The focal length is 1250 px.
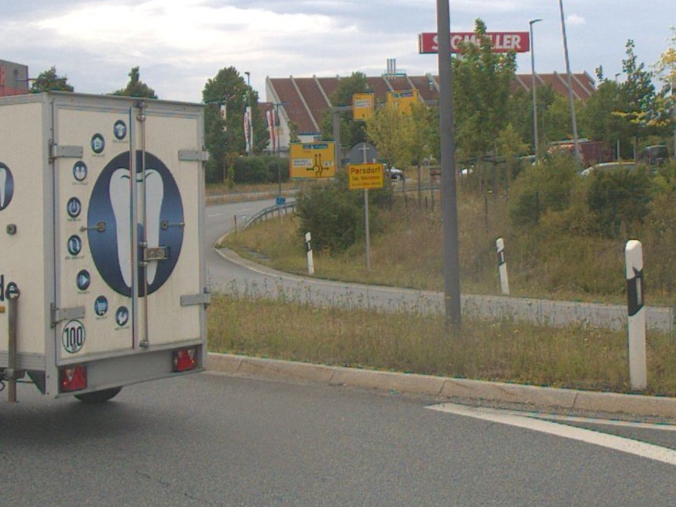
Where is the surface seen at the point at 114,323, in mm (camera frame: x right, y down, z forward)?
(-1344, 397, 7526)

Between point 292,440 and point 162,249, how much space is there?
1386 mm

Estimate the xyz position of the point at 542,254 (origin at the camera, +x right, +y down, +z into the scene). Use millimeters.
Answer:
(4714, 14, 28906)

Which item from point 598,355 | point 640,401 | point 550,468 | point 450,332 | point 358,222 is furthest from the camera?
point 358,222

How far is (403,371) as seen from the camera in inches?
393

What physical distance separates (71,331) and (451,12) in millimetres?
5752

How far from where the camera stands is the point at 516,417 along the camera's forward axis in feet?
27.4

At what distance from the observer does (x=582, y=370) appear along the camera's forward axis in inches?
375

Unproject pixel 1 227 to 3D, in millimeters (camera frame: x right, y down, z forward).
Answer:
(-2085, -158, 7735)

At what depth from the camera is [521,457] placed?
7026 mm

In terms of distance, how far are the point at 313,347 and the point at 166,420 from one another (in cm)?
291

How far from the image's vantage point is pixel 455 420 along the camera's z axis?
8.25 metres

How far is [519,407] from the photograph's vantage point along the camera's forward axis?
343 inches

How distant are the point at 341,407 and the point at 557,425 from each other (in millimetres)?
1655

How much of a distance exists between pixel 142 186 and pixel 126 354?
0.97 meters

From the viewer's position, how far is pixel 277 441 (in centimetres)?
773

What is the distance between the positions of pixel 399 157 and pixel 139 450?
4940 centimetres

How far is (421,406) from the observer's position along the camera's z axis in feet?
29.2

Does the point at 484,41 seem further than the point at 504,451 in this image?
Yes

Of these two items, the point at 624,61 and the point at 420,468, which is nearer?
the point at 420,468

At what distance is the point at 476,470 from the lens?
682 centimetres

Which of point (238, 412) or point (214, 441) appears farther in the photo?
point (238, 412)

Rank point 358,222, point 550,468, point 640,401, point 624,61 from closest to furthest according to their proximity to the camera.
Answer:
1. point 550,468
2. point 640,401
3. point 358,222
4. point 624,61
